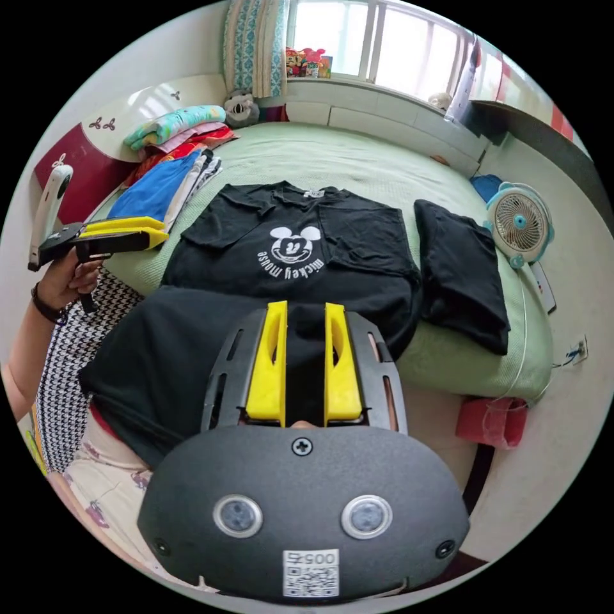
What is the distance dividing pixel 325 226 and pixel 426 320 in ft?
0.889

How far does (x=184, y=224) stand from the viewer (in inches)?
14.24

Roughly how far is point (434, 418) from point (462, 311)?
691mm

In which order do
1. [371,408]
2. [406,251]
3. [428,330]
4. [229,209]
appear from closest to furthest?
[371,408] → [428,330] → [406,251] → [229,209]

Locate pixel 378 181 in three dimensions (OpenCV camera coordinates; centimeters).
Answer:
(22.6, -42.0, 47.3)

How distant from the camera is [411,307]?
280mm

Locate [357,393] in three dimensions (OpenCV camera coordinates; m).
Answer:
(0.019, 0.033, 0.065)

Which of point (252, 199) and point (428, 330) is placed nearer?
point (428, 330)

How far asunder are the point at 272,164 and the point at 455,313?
0.677 meters

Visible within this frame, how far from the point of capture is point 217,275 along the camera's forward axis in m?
0.303

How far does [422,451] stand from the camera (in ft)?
0.132

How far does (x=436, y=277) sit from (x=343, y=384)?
0.912ft

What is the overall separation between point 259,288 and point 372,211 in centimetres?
32.8

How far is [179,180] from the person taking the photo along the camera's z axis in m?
0.330

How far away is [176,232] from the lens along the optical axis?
35.3cm

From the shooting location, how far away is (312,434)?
48 mm

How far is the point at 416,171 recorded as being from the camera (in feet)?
1.995

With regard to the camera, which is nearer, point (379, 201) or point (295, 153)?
point (379, 201)

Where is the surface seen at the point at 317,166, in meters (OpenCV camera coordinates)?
(0.028, -0.487, 0.494)

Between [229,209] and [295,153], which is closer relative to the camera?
[229,209]

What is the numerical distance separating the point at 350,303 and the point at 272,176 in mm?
459

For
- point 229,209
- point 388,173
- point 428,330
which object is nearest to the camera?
point 428,330

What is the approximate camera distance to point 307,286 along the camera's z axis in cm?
29.5
